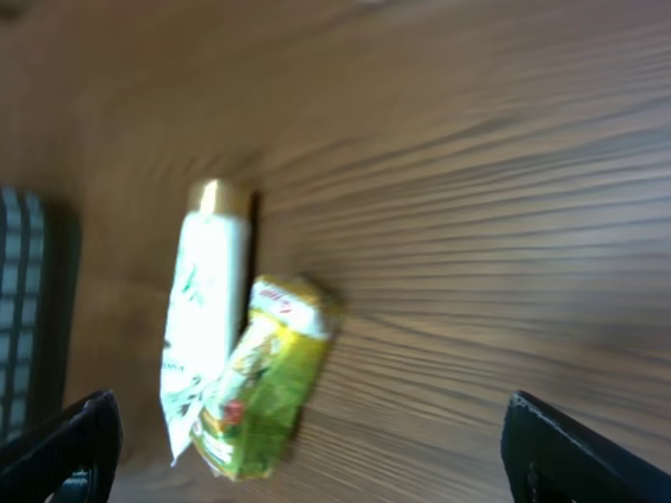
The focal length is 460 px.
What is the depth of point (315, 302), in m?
0.286
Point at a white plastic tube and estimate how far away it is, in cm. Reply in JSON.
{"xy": [206, 309], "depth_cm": 33.1}
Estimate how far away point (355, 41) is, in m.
0.314
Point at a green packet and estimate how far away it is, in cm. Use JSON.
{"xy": [243, 426], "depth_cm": 28.5}
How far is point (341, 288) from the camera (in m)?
0.308
